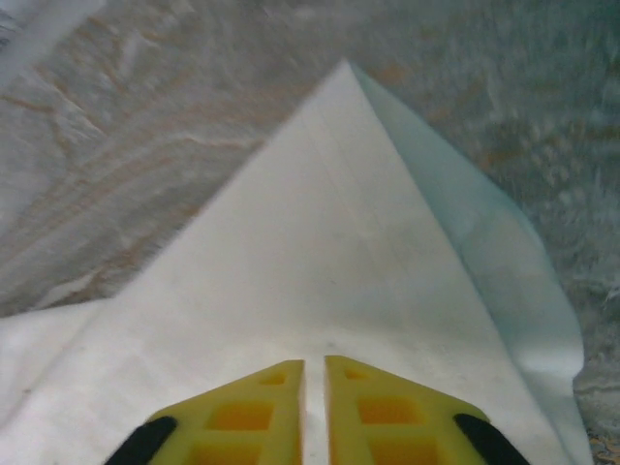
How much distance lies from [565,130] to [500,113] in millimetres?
18

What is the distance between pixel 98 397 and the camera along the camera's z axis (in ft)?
0.56

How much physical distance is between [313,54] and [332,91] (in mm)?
16

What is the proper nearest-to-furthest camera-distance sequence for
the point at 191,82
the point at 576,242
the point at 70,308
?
the point at 576,242 < the point at 191,82 < the point at 70,308

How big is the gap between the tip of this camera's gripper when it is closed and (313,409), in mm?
47

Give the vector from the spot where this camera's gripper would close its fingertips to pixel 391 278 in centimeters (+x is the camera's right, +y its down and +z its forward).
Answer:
(2.5, -2.1, 3.0)

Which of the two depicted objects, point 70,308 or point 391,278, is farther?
point 70,308

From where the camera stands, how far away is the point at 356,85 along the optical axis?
0.422ft

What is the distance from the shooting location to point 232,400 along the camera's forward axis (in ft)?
0.23

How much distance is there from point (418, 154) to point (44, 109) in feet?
0.58

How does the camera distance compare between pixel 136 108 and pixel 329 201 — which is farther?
pixel 136 108

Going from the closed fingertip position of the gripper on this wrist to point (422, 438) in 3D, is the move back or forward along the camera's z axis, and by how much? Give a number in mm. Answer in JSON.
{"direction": "back", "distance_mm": 35}

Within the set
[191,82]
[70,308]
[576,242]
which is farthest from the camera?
[70,308]

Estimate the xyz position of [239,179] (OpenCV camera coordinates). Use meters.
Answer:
(-0.027, -0.020, 0.144)

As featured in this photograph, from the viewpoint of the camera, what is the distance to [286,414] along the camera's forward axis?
6.6 centimetres

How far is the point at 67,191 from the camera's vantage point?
0.582ft

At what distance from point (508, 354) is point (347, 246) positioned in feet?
0.19

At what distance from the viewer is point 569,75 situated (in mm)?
107

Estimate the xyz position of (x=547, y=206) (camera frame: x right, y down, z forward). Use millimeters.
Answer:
(70, -8, 111)

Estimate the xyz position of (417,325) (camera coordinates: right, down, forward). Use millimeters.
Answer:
(33, 29, 119)

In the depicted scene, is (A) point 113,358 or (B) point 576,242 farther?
(A) point 113,358

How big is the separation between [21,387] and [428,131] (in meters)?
0.23

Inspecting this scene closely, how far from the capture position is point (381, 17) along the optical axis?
0.12 meters

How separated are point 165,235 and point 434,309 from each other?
11.0 centimetres

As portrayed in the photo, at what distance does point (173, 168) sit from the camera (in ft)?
0.51

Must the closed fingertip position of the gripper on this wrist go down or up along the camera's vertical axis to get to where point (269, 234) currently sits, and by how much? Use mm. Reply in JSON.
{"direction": "up", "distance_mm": 35}

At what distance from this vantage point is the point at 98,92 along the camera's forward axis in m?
0.17
